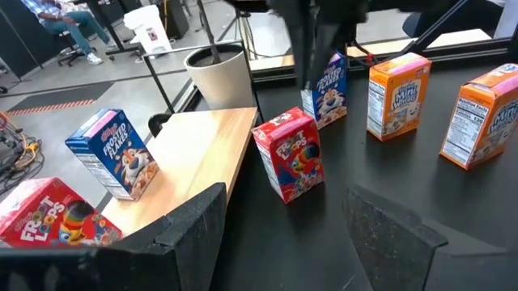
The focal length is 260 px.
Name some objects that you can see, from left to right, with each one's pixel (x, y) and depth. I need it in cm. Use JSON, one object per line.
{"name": "red cereal box", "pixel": [39, 212], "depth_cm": 26.2}
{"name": "black office chair", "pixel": [69, 56], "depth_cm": 445.4}
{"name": "black floor mat", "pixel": [85, 94], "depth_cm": 326.5}
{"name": "blue cereal box", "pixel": [108, 144], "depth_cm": 35.1}
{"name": "white plastic container", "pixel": [145, 22], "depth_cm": 343.9}
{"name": "black office chair", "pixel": [155, 122], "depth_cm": 61.4}
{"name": "light wooden board", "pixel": [194, 151], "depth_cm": 46.1}
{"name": "white plant pot", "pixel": [226, 84], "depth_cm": 51.5}
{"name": "red cereal box", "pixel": [288, 145], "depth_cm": 33.1}
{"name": "orange cereal box", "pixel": [397, 86], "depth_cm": 37.4}
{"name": "light wooden board", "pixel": [475, 35], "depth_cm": 62.6}
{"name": "orange cereal box", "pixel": [483, 120], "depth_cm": 30.9}

